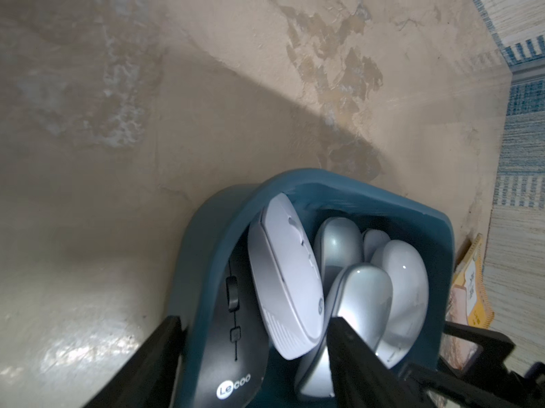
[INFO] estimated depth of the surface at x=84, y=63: 9 cm.
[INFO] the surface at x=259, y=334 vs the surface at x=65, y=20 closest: The surface at x=65, y=20.
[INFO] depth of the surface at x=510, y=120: 59 cm.
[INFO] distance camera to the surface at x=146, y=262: 12 cm.
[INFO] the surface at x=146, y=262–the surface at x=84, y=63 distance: 9 cm.
